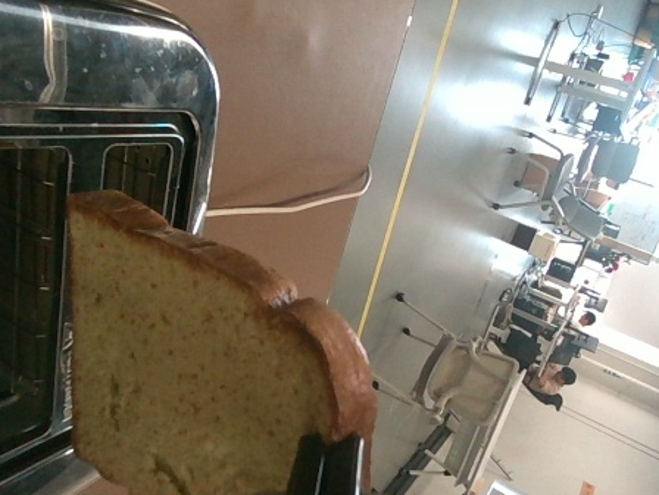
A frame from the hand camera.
est. distance point <187, 260> to the bread at <199, 371> (cm) = 3.7
point <127, 470> vs the bread at <199, 371> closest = bread at <199, 371>
distance point <127, 470> to point <293, 227> (cm) = 53.9
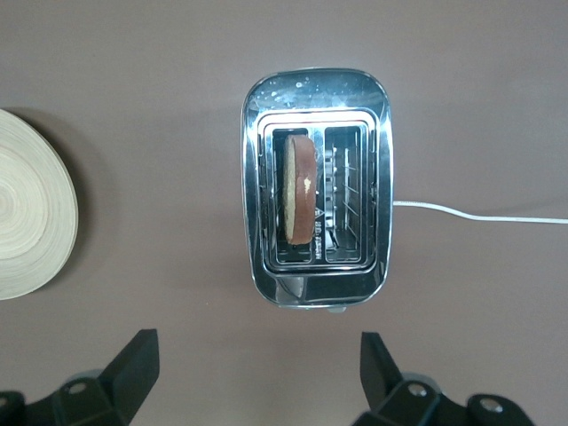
est. distance point <240, 207> to the toaster at <356, 98> (cm) = 26.9
point <30, 96> vs point <312, 122> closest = point <312, 122>
distance point <208, 284> to point <232, 67> (cm) = 34.0
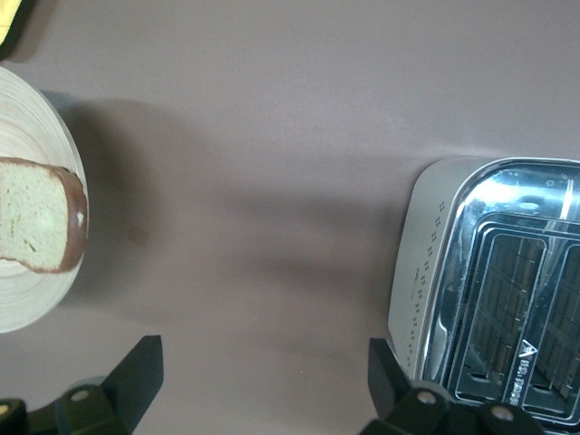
est. distance point <106, 29> to the bread at <35, 226> (cm) = 27.0
point <413, 298> vs point <106, 29> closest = point <413, 298>
distance point <413, 298> to point <195, 392> (cm) = 37.4
